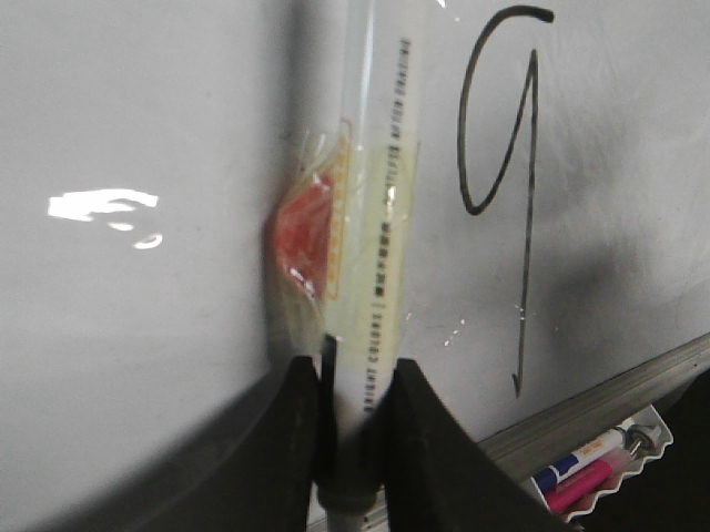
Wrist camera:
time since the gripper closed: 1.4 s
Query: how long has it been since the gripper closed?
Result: it's been 1.4 s since the gripper closed.
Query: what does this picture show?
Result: it shows a gripper holding a pale printed tube up close to a whiteboard with black marks on it.
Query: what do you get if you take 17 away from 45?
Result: 45 minus 17 is 28.
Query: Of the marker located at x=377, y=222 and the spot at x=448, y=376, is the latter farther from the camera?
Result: yes
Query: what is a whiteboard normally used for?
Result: writing and drawing with dry-erase markers
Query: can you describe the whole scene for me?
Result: a dark gripper is holding a pale tube-shaped object with dark printing in front of a shiny whiteboard. there are some black strokes drawn on the board, and a grey ledge runs along its edge. a small white holder with colourful pens sits in the lower right corner.
